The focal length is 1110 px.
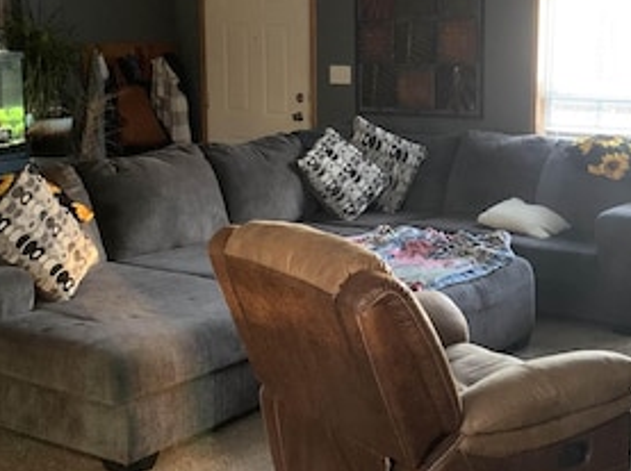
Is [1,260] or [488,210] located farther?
[488,210]

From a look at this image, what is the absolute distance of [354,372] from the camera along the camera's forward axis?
282cm

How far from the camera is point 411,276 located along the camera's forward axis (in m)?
4.80

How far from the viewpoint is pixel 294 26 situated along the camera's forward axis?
777cm

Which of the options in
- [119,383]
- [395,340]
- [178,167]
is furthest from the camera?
[178,167]

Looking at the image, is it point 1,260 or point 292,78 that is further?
point 292,78

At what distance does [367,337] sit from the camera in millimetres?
2664

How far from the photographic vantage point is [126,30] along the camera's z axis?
8.02m

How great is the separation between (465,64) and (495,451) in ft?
14.8

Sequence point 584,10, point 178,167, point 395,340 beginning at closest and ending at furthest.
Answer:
point 395,340, point 178,167, point 584,10

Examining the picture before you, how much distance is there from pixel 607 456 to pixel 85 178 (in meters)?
2.93

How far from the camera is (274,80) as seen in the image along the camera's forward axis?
7927 mm

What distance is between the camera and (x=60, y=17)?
753 cm

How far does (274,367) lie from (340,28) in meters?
4.69

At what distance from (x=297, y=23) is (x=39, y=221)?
12.3 feet

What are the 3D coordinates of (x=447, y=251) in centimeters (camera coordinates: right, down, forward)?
(64, 8, 531)

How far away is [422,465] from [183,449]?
1.44 metres

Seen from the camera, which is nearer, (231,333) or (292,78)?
(231,333)

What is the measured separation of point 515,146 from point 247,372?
8.86 feet

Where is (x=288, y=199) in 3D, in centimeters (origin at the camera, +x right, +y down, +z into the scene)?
(-14, -20, 596)

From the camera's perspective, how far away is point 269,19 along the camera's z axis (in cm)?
789

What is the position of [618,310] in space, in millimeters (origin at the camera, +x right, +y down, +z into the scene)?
(1503, 373, 5401)

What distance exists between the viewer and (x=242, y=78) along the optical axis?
8.10 metres
